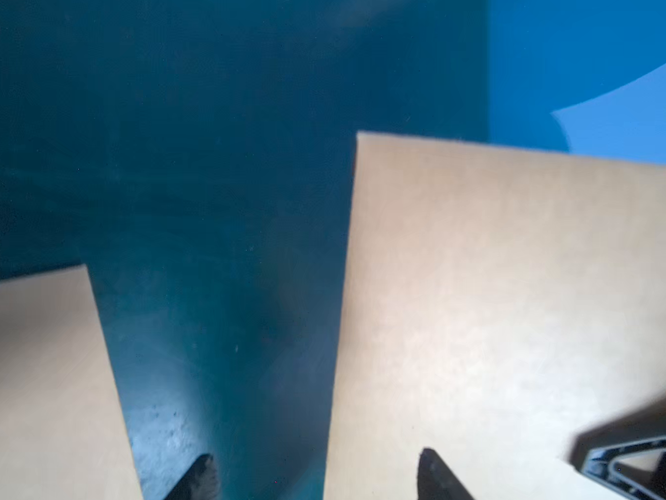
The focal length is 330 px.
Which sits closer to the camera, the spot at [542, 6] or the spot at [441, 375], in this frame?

The spot at [441, 375].

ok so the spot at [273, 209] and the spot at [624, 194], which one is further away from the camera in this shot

The spot at [273, 209].

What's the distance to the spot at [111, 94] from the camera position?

About 131 mm.

